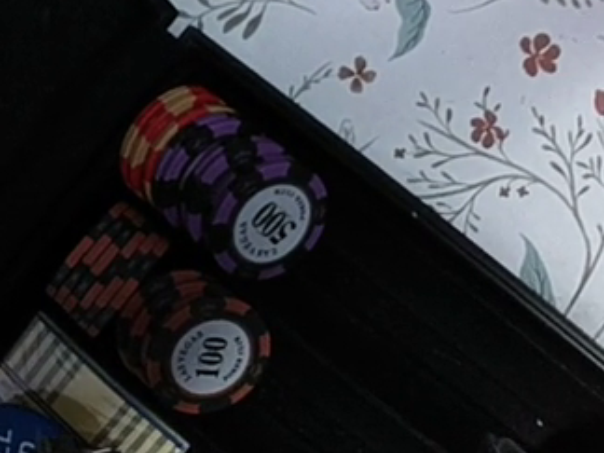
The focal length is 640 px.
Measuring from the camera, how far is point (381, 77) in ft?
0.72

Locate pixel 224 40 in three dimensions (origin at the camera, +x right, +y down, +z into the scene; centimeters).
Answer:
(-2.8, -6.8, 22.4)

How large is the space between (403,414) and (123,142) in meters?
0.12

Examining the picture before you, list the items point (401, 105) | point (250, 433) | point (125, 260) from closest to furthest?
1. point (125, 260)
2. point (250, 433)
3. point (401, 105)

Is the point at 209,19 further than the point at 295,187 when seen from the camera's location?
Yes

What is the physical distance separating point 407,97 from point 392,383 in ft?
0.32

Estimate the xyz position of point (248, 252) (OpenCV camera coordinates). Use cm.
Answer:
(-1.6, 0.8, 19.1)

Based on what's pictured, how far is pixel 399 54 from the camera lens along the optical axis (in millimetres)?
219

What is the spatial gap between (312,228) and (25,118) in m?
0.10

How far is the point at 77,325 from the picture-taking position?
193 millimetres

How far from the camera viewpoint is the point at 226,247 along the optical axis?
186mm

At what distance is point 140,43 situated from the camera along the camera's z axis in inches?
7.33

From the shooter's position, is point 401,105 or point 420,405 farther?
point 401,105

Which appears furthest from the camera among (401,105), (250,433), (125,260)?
(401,105)

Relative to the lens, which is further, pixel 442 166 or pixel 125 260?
pixel 442 166

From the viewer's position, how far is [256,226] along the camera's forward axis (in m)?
0.19

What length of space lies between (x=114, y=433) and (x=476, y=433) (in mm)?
115

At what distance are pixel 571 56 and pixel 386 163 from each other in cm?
8.1

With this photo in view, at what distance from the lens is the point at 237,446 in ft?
0.64

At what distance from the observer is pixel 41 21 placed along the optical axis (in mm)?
164

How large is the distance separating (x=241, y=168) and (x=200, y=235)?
0.077 ft

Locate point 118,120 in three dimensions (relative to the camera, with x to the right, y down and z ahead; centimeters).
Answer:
(-5.6, -3.2, 18.6)

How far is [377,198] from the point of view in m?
0.19
